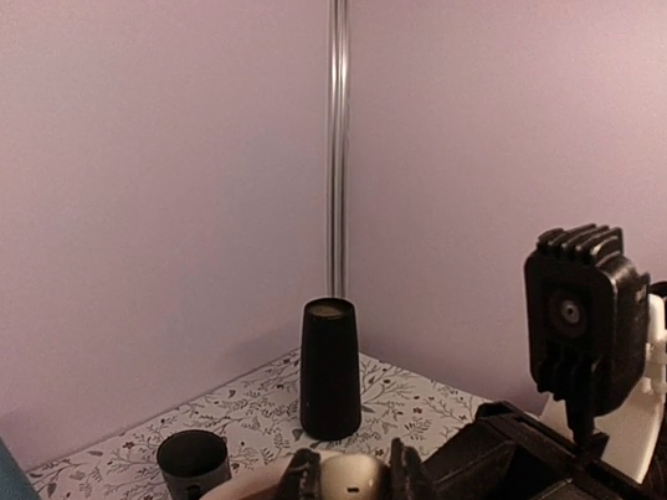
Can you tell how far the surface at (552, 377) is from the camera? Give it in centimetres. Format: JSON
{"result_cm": 11.5}
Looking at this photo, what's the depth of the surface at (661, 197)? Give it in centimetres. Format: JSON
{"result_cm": 48.8}
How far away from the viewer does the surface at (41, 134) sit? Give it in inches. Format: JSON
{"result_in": 17.7}
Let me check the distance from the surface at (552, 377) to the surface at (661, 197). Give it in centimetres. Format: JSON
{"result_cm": 56.7}
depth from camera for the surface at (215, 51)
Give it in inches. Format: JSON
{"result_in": 24.4}
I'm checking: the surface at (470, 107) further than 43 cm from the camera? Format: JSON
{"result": true}
